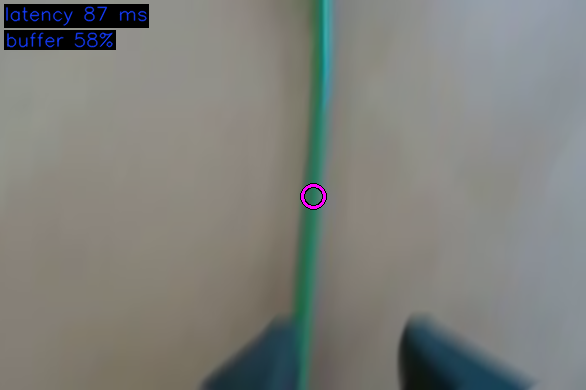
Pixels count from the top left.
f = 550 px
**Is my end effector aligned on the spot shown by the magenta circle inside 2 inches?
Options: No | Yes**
Yes

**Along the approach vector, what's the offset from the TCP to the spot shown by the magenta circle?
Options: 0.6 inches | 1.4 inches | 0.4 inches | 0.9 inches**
1.4 inches

